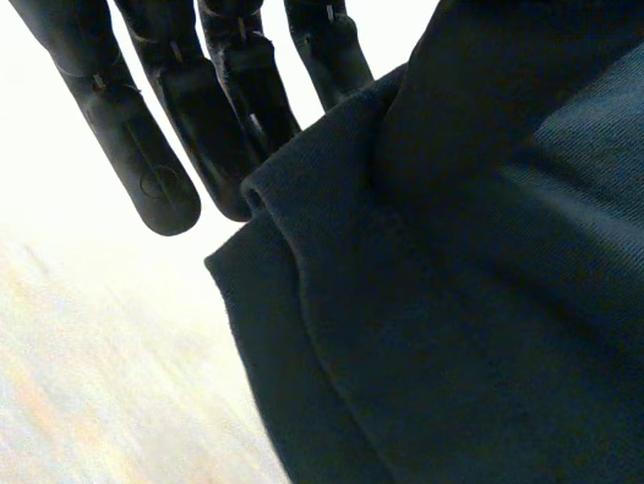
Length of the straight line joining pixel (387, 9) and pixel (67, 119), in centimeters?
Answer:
Roughly 50.4 centimeters.
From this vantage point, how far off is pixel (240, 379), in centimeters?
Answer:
Roughly 52.1 centimeters.
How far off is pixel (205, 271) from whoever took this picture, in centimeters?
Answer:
Roughly 56.4 centimeters.
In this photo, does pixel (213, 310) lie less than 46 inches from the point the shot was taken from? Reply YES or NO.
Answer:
YES.
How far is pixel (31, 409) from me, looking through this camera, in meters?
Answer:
Roughly 0.493 meters.
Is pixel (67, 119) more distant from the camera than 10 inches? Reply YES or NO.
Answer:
YES.
